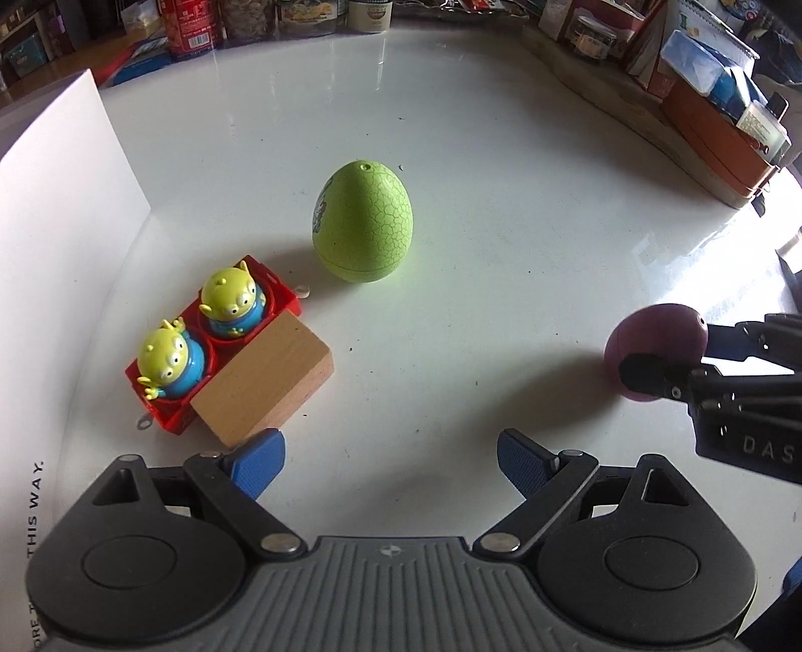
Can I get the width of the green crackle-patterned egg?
4.4cm

